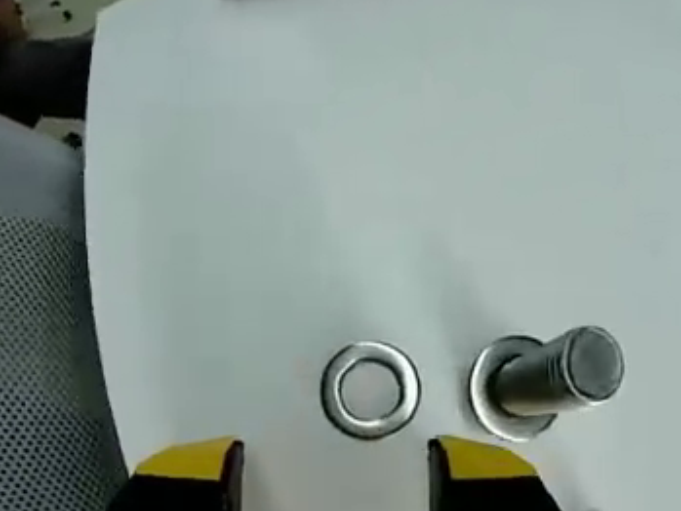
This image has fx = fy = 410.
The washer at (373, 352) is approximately 3.6 cm in width.
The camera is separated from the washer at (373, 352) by 15.0 cm.
